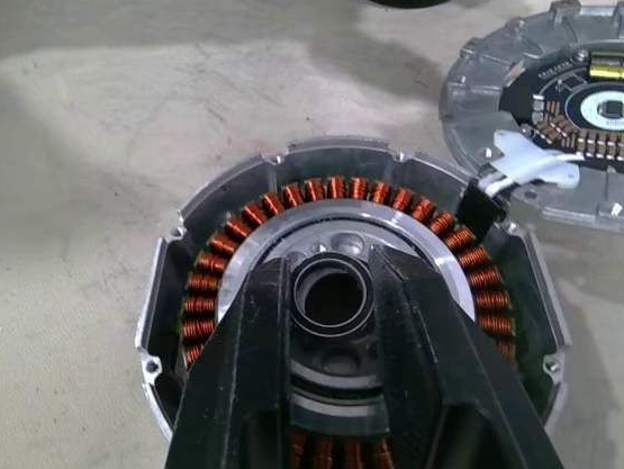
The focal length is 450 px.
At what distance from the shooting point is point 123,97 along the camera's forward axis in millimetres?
182

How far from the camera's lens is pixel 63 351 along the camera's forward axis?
0.403 feet

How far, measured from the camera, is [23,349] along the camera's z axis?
0.404 ft

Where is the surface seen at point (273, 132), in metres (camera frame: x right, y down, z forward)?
(-0.015, -0.040, 0.171)

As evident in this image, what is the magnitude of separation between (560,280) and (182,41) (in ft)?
0.600

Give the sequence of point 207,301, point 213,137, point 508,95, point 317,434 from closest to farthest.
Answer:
point 317,434
point 207,301
point 508,95
point 213,137

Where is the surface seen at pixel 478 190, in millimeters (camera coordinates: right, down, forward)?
(43, -11, 117)

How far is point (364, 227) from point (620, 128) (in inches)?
3.10

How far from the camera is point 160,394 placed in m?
0.090

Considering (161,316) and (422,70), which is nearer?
(161,316)

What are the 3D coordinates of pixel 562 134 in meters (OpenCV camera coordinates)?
(0.072, -0.029, 0.129)

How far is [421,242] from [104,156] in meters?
0.122

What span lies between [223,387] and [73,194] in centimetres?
12.4

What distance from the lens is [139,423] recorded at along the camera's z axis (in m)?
0.112

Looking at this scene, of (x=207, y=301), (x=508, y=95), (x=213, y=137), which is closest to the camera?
(x=207, y=301)

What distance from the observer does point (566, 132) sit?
0.129 metres

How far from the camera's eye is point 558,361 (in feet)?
0.309

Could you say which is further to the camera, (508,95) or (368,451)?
(508,95)

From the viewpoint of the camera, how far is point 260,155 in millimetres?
123

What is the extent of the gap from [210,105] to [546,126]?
122 mm

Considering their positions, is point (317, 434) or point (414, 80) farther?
point (414, 80)

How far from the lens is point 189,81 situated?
18.7cm

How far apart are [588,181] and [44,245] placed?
6.38 inches
